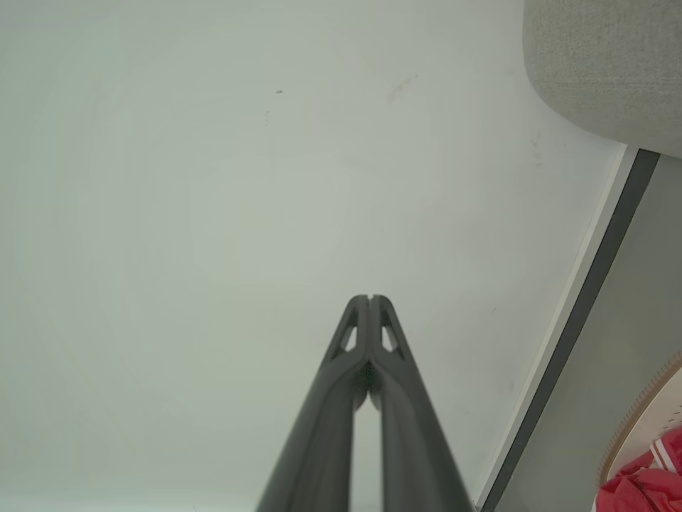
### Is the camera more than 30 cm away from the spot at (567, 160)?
yes

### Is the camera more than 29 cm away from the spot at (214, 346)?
yes

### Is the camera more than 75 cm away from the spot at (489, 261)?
no

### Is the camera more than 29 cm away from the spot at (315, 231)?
yes

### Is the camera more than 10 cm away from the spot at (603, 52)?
yes

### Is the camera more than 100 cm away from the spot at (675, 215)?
no

